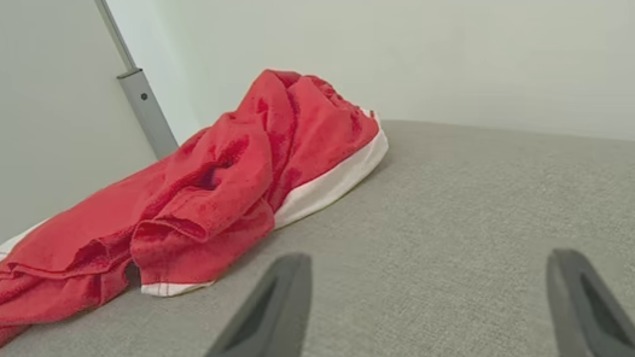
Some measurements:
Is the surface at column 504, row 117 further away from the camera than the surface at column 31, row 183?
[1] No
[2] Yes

[1] No

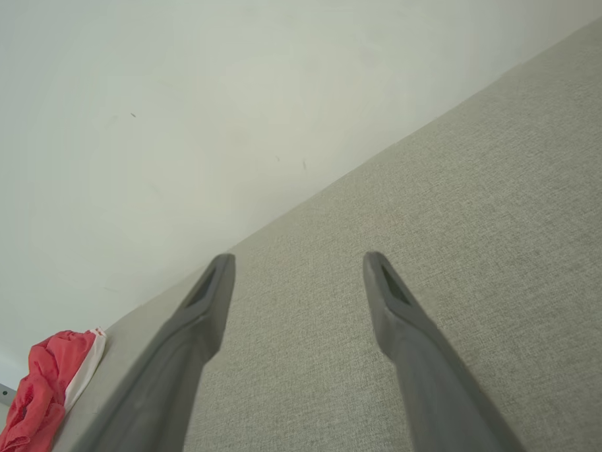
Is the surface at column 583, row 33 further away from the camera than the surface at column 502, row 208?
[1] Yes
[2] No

[1] Yes

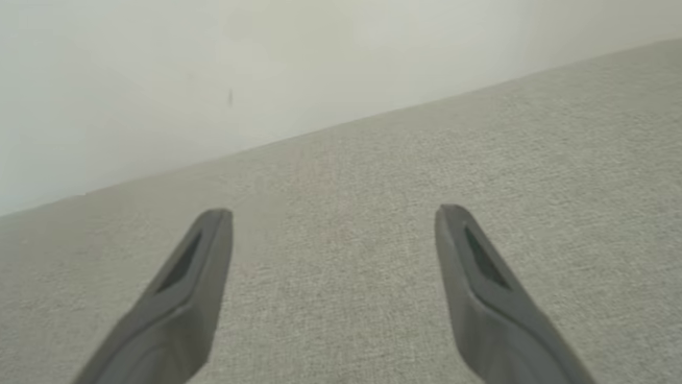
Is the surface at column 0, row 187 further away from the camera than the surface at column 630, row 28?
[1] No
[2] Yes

[2] Yes

